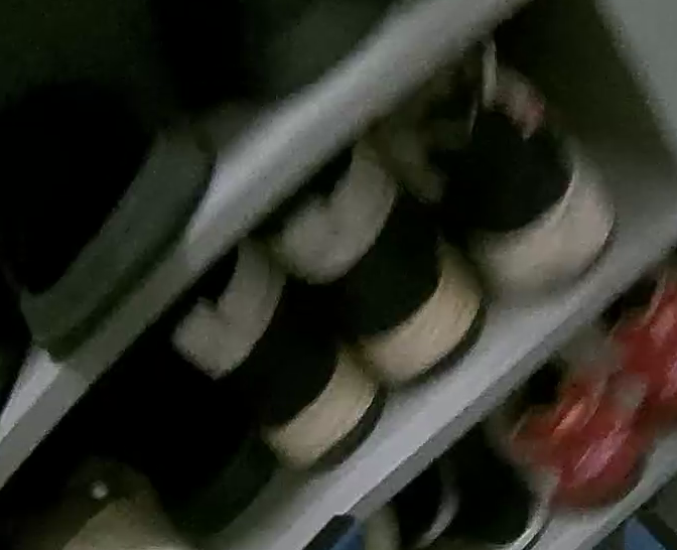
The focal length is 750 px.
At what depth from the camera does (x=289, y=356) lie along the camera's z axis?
442 millimetres

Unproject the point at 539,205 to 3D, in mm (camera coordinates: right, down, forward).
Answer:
(115, -42, 427)

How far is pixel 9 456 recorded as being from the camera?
0.370m

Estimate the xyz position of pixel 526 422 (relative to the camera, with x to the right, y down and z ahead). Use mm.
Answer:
(130, 102, 506)

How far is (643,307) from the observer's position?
48.9cm

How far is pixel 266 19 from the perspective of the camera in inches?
15.03

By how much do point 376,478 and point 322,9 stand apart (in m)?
0.273

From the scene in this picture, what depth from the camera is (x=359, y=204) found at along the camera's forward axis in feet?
1.397

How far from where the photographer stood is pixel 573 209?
428 millimetres

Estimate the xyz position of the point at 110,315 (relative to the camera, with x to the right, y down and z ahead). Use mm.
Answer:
(-115, 17, 364)

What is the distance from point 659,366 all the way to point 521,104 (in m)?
0.209

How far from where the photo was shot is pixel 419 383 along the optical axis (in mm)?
470

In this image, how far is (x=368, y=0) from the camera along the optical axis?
0.387m

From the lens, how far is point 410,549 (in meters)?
0.568
